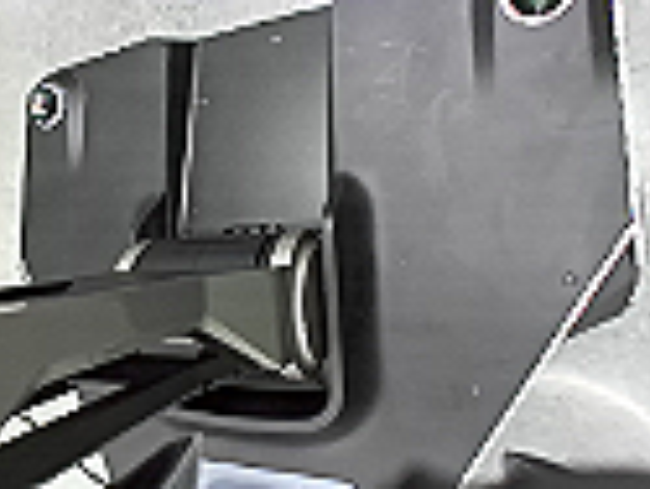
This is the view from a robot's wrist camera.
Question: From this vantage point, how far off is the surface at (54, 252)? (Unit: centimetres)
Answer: Somewhere near 54.9 centimetres.

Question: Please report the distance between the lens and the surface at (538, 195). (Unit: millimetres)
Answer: 378 millimetres from the camera.

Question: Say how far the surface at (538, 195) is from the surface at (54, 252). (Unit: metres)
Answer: I'd say 0.525 metres.

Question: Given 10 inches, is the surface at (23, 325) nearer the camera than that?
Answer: yep

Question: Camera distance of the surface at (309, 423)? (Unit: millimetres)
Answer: Roughly 377 millimetres from the viewpoint.

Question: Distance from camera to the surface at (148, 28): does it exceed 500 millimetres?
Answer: yep

